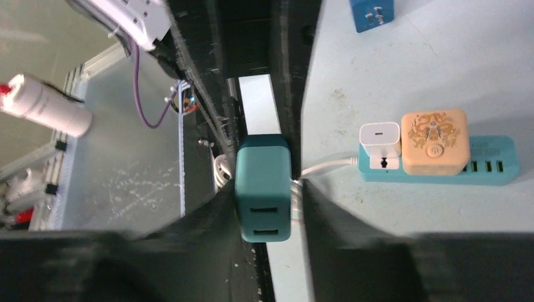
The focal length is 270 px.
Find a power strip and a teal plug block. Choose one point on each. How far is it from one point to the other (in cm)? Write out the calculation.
Power strip: at (492, 168), depth ≈ 28.2 cm
Teal plug block: at (264, 157), depth ≈ 13.3 cm
Gap across the image ≈ 23.8 cm
Depth gap = 28.2 − 13.3 = 14.9 cm
Total distance = √(gap across the image² + depth gap²) = √(23.8² + 14.9²) = 28.1 cm
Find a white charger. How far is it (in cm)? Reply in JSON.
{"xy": [379, 133], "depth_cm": 30.3}
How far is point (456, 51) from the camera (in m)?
0.374
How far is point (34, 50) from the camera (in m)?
1.773
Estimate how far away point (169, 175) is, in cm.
51.2
